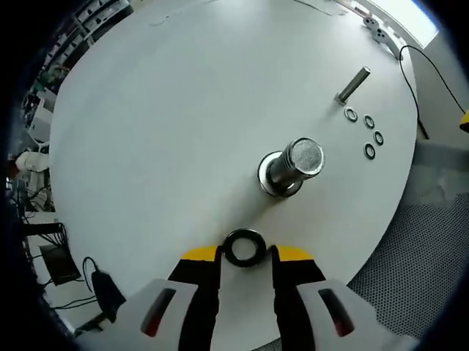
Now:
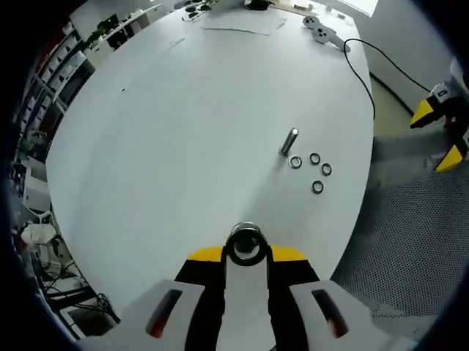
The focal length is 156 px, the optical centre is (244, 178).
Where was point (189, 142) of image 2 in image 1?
[233, 58]
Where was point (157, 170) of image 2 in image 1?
[183, 75]
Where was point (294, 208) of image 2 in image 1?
[345, 163]
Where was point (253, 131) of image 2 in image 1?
[310, 70]
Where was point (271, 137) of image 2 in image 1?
[328, 83]
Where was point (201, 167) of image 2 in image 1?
[242, 80]
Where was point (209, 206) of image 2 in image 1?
[238, 123]
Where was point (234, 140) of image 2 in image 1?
[287, 69]
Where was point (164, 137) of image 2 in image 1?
[204, 50]
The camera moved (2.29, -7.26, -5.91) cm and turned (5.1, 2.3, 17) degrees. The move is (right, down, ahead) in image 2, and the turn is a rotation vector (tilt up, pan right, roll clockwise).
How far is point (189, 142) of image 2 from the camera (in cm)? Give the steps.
In image 1: (233, 58)
Lens distortion: too large to triangulate
Depth by eye ≈ 22.4 cm
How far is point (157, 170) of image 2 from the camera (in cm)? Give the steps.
In image 1: (183, 75)
Lens distortion: too large to triangulate
Depth by eye ≈ 21.6 cm
